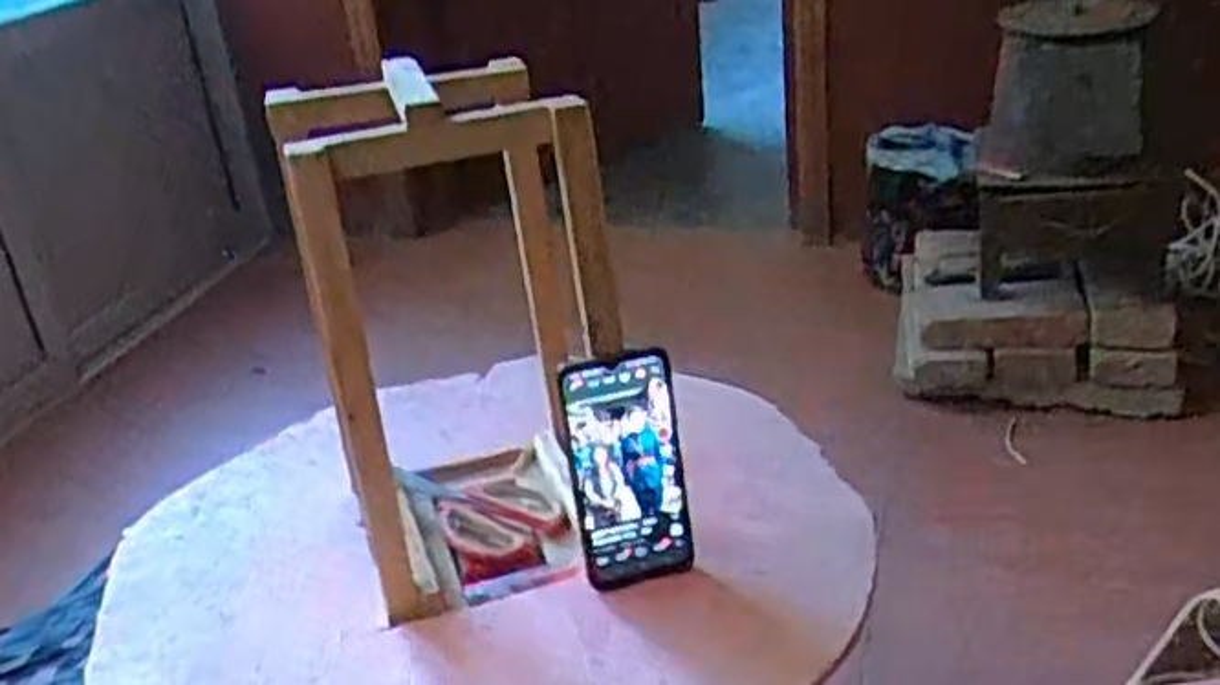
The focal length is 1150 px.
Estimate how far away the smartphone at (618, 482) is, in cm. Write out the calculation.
Opposite edges: (612, 358), (640, 581)
Physical span across the view ~ 15.0 cm
Span in pixels = sqrt((640 - 612)**2 + (581 - 358)**2) = 225 px
Depth = focal length * physical span / span in pixels = 1150 * 15.0 / 225 = 76.7 cm
